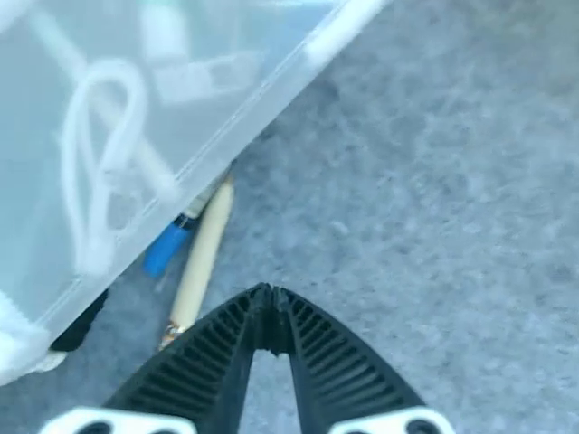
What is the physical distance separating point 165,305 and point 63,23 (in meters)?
0.13

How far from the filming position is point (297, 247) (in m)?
0.18

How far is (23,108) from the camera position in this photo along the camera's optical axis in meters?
0.18

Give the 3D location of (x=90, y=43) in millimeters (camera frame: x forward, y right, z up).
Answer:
(181, -92, 77)

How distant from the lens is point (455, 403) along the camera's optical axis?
0.18m

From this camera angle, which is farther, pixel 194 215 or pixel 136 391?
pixel 194 215

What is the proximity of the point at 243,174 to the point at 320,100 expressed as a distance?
0.05m

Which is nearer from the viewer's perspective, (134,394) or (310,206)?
(134,394)

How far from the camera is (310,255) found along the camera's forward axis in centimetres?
18.4

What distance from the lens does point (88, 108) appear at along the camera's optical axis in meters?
0.18

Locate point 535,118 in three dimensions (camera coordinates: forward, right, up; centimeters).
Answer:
(19.7, 11.3, 4.7)

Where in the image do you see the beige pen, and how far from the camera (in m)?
[201,262], 0.174 m

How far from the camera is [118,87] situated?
180 mm

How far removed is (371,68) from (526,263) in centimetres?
11.6

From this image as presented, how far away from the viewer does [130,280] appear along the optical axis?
17.9cm

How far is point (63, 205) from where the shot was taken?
17.5 cm

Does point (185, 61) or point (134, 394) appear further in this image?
point (185, 61)
